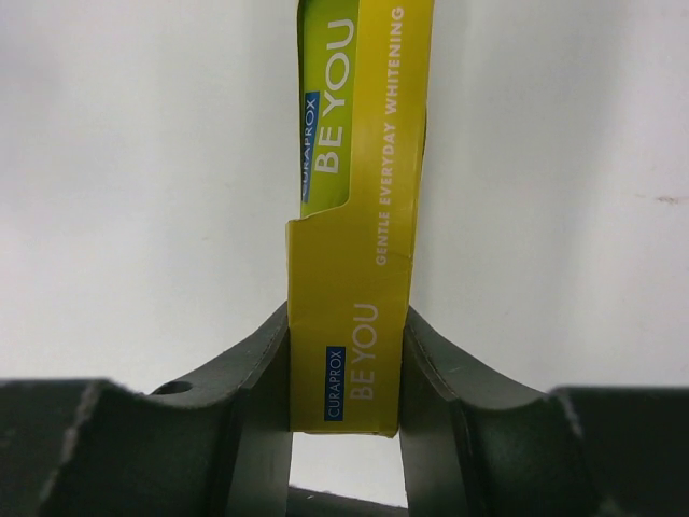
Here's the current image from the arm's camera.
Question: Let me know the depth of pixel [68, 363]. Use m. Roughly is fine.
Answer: 0.24

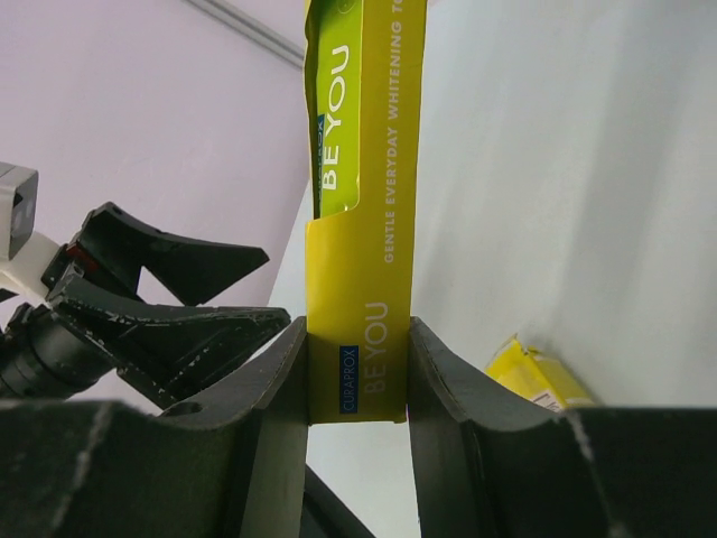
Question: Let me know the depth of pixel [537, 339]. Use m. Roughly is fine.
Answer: 0.34

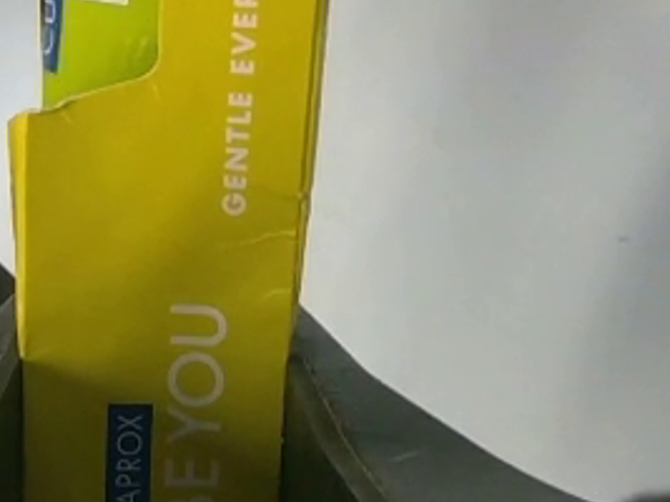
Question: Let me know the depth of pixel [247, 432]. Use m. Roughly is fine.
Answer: 0.11

